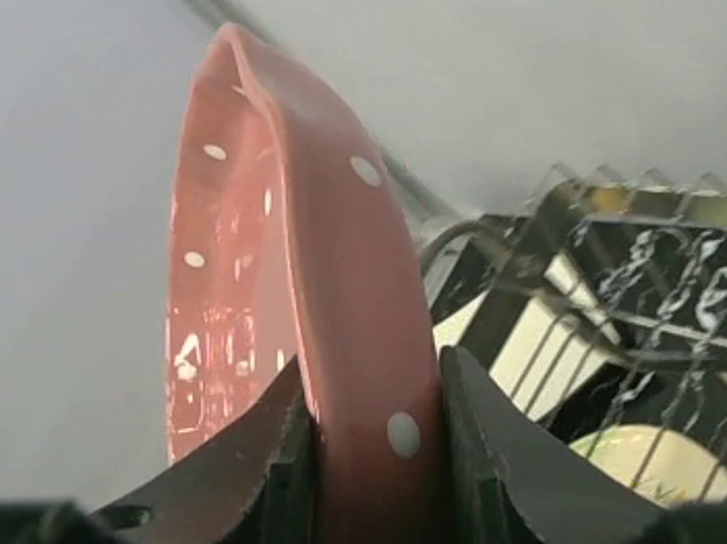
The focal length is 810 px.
[request] Now determine: pixel x=576, y=114 or pixel x=361, y=400, which is farther from the camera?
[reply] Pixel x=576, y=114, I'd say.
[request] Does pixel x=297, y=373 or pixel x=199, y=456 sit farther from the camera?
[reply] Pixel x=297, y=373 sits farther back.
[request] in the picture how much farther away pixel x=622, y=439 is than pixel x=233, y=226
I need it in inches.
[reply] 19.1 inches more distance.
[request] Depth estimate for pixel x=580, y=482, please. I need it in inches.
[reply] Looks like 3.1 inches.
[request] What's the distance between pixel x=576, y=114 and pixel x=297, y=373? I need it in inches.
[reply] About 27.7 inches, straight-line.
